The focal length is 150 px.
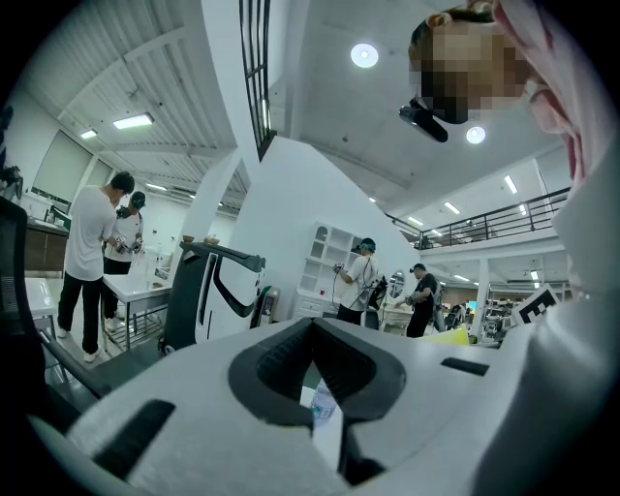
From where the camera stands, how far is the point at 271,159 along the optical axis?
263.1 cm

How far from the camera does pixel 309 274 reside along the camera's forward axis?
227.3 cm

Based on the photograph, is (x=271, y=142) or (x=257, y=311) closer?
(x=257, y=311)

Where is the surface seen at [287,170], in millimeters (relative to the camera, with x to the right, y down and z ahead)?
(-435, -1494, 2638)

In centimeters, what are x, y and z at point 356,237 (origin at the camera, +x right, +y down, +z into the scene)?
(83.8, -15.5, 250.8)

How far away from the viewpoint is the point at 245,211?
2393 millimetres

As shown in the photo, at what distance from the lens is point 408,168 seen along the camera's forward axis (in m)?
4.852

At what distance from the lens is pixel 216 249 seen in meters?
1.010

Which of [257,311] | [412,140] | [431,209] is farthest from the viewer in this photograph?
[431,209]

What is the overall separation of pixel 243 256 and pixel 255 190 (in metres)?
1.846

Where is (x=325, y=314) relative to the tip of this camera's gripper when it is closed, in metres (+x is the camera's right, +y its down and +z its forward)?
(0.223, 0.904, 1.830)

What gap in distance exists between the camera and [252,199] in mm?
2447

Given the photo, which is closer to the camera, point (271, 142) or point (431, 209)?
point (271, 142)

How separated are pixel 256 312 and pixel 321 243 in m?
1.405

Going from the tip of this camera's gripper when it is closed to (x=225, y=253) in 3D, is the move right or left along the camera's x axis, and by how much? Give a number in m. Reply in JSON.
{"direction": "left", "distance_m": 0.645}

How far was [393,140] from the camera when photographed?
4.006 m

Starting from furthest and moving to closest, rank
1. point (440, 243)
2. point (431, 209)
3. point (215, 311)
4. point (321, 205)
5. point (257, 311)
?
point (431, 209) > point (440, 243) > point (321, 205) > point (257, 311) > point (215, 311)

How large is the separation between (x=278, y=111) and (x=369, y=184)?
16.861 feet

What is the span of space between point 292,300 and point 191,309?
155.8cm

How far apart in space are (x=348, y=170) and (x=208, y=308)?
23.291 ft

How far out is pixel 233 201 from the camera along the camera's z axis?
393.0cm

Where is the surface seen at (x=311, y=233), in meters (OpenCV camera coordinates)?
(0.030, -0.202, 2.322)

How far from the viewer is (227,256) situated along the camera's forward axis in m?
1.004

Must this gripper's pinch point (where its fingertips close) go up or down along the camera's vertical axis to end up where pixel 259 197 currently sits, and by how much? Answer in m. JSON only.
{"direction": "up", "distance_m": 0.942}

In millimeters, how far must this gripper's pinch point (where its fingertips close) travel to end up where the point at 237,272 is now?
1060

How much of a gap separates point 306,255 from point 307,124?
5.028 meters
